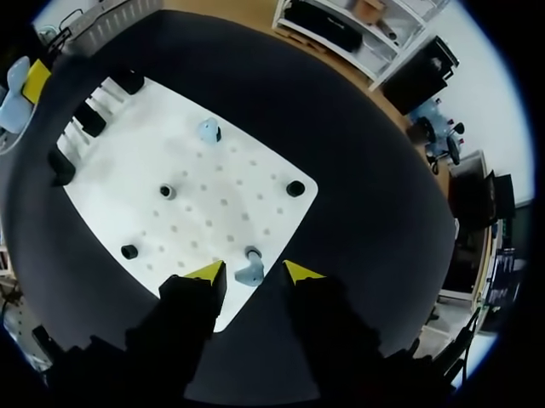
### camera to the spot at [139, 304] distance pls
Approximately 11.5 cm

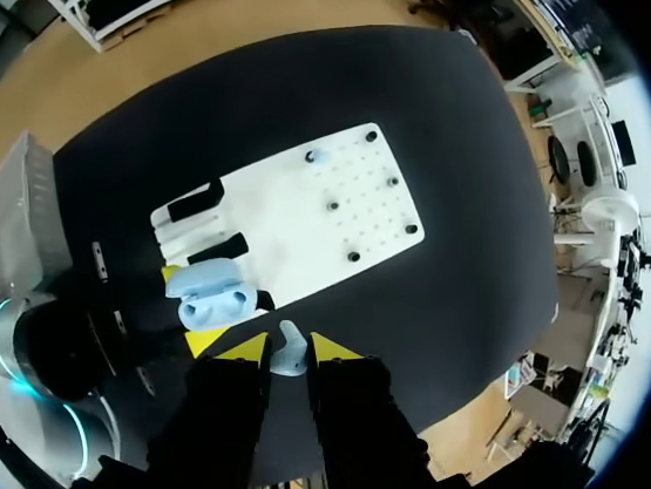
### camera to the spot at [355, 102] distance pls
Approximately 28.3 cm

